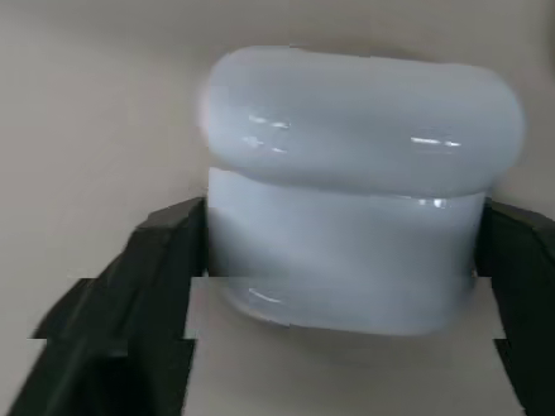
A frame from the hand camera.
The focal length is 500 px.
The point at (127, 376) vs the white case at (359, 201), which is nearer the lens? The point at (127, 376).
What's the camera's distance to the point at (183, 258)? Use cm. About 8.8 cm.
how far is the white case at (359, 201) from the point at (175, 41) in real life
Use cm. About 4.9 cm.
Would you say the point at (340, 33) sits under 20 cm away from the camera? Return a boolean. True
